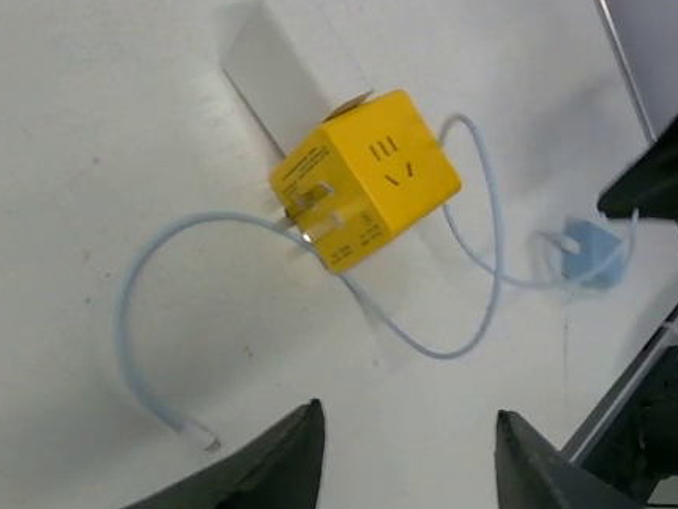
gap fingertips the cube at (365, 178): 15.9 centimeters
